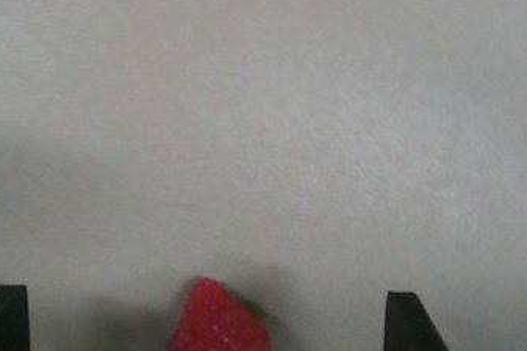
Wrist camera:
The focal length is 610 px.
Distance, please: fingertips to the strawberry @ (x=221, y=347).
1.0 cm
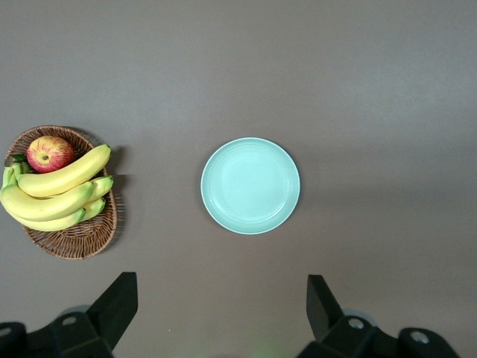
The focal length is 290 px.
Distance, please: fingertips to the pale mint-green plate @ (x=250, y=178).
44.1 cm
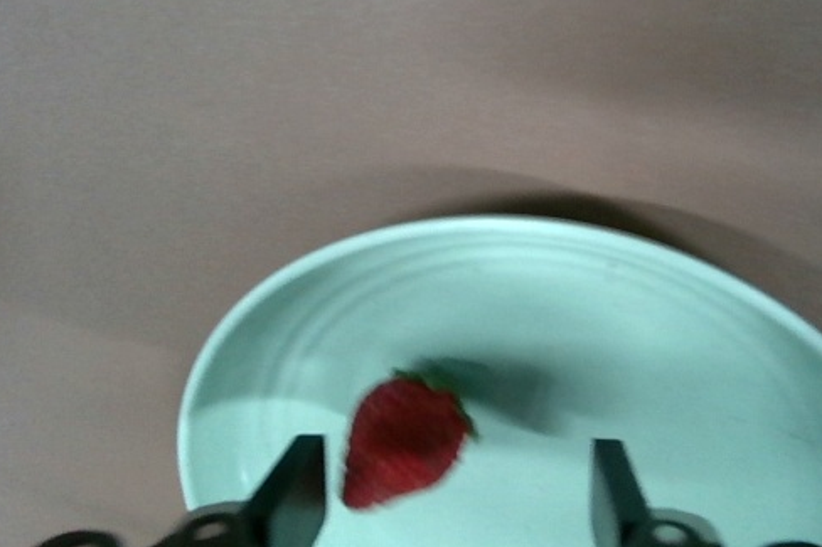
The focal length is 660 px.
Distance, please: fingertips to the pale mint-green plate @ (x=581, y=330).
5.1 cm
